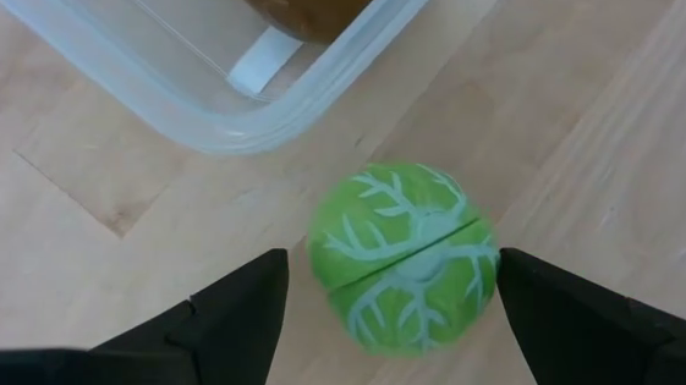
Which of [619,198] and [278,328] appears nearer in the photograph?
[278,328]

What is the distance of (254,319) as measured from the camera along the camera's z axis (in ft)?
0.27

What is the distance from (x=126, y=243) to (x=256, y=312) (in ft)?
0.24

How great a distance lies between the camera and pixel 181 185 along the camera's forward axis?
13.2 cm

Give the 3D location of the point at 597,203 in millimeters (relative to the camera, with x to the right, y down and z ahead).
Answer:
(86, 4, 129)

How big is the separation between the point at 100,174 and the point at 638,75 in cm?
18.4

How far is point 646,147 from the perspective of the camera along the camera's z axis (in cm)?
13.0

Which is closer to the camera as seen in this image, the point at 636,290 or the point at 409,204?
the point at 409,204

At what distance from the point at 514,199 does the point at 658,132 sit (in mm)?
55

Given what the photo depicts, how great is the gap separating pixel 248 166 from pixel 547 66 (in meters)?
0.11

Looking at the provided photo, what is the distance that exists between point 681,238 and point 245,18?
165mm

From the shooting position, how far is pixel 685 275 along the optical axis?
0.13 metres

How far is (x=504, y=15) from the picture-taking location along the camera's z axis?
0.13m

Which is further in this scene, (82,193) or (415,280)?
(82,193)

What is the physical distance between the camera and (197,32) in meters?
0.14

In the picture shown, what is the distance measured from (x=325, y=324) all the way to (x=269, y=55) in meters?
0.09

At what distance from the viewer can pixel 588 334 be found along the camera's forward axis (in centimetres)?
6.8

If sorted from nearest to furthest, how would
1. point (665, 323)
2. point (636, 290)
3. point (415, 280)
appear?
point (665, 323)
point (415, 280)
point (636, 290)

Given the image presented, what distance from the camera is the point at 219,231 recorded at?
5.17 inches

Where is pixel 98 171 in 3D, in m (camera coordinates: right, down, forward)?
(-0.081, -0.007, 0.133)

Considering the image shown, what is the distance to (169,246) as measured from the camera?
132mm

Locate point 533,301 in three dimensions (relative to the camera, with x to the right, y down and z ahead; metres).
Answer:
(0.043, 0.024, 0.086)

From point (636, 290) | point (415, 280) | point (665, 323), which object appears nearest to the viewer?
point (665, 323)
